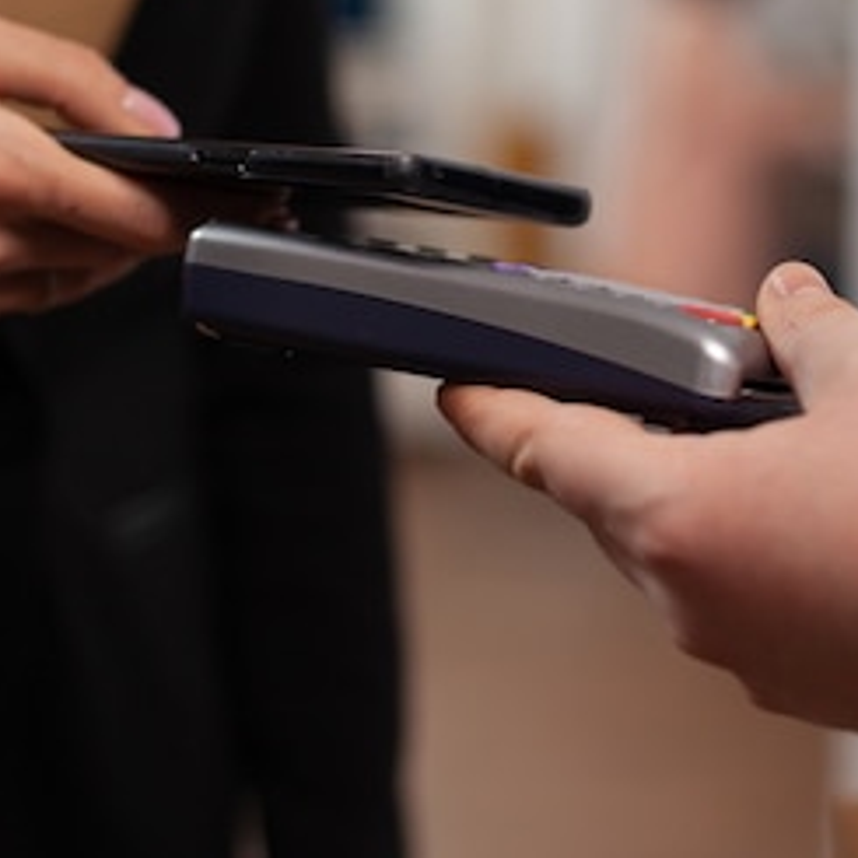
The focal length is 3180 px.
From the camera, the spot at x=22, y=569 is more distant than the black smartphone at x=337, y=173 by 29 cm.
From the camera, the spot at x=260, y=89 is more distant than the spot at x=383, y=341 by 41 cm.
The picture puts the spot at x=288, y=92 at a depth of 124 cm.
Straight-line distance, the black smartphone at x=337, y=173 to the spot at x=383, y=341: 5 cm.
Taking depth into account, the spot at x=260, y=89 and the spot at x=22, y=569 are 22 cm apart.
